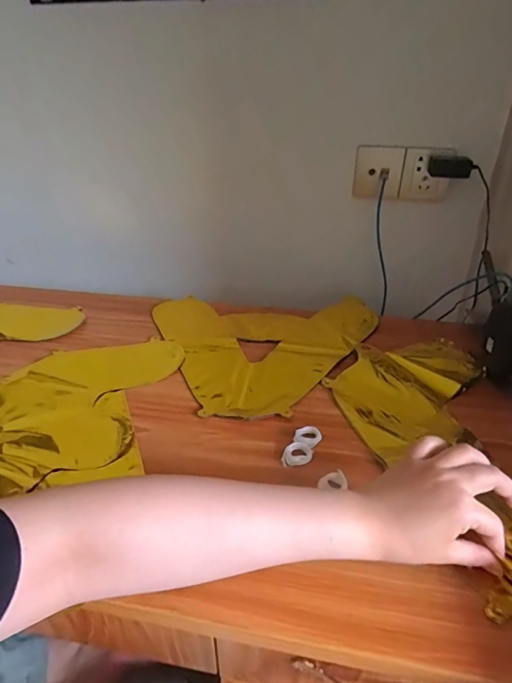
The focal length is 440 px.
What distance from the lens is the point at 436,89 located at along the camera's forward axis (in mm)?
875

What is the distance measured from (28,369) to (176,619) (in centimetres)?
45.1

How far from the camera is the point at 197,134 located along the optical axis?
26.28 inches

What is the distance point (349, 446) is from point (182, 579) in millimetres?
257

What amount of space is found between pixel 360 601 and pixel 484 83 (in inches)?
38.41

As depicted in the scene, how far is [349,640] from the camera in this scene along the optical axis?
35.1 centimetres

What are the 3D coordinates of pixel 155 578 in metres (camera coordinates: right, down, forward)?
(-0.075, 0.176, 0.324)

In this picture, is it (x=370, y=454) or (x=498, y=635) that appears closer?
(x=498, y=635)

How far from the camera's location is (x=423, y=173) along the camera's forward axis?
79.0 centimetres

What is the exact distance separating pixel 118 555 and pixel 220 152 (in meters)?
0.601

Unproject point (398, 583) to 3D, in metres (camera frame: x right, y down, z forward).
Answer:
(0.124, 0.210, 0.378)

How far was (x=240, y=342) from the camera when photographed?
0.721m

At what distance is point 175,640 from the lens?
0.458 metres

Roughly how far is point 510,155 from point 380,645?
69.9 centimetres

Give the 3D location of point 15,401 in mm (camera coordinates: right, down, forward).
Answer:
(-337, 85, 610)

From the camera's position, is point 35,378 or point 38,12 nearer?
point 35,378

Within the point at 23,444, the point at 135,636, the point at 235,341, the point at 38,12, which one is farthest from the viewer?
the point at 38,12

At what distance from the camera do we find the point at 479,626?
0.350m

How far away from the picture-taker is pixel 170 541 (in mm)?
325

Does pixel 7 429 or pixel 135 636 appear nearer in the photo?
pixel 135 636

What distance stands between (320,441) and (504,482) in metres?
0.203

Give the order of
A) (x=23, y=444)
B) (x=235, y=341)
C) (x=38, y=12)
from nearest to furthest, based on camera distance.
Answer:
(x=23, y=444) < (x=235, y=341) < (x=38, y=12)

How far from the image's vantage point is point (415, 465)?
0.386m
